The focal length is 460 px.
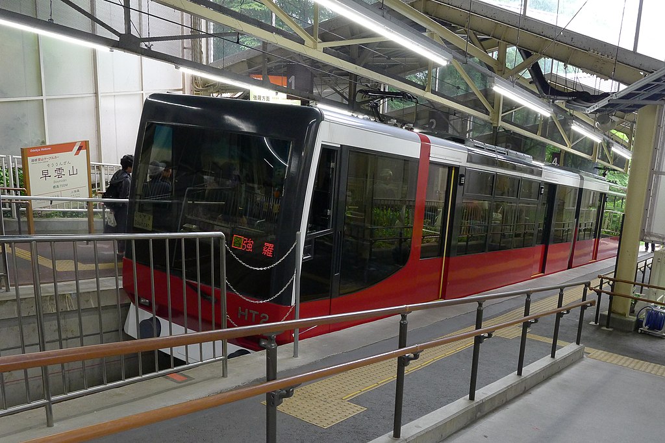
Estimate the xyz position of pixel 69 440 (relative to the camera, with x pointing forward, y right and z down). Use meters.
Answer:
(1.42, -0.81, 0.68)

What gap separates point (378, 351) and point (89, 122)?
13001mm

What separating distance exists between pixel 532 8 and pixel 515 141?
16670mm

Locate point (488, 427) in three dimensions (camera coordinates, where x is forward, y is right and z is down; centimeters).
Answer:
(342, 116, 153)

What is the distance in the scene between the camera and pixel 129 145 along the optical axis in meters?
15.3

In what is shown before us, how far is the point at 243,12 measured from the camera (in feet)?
24.0

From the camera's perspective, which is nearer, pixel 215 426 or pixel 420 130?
pixel 215 426

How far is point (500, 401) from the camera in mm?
3836

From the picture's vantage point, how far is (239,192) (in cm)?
442

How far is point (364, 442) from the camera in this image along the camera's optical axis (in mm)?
2994

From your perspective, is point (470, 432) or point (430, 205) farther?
point (430, 205)

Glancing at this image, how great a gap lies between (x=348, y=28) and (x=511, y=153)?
16.3 ft

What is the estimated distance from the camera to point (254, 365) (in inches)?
153

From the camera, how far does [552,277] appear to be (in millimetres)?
10758

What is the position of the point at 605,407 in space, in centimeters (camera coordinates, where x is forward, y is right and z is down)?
(421, 250, 170)

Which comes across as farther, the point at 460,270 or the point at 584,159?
the point at 584,159

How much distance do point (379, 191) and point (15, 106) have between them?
11.6 meters

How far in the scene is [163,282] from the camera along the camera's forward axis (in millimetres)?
4742

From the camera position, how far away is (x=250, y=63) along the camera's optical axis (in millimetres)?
14734

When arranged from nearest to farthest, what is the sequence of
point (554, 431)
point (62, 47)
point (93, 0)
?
point (554, 431)
point (93, 0)
point (62, 47)

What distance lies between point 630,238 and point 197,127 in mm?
6731

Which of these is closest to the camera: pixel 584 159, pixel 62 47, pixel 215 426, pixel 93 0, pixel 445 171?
pixel 215 426

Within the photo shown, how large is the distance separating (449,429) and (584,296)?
355 centimetres
